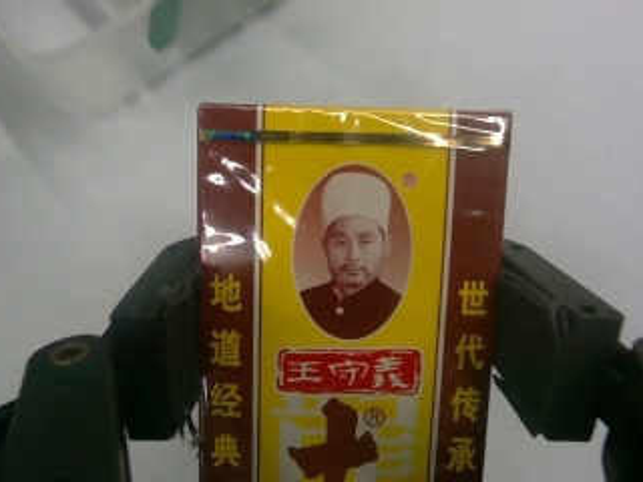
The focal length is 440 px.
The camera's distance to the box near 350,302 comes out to 0.082 m.
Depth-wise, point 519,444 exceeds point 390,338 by 0.084 m.
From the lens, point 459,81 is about 0.239 m away.
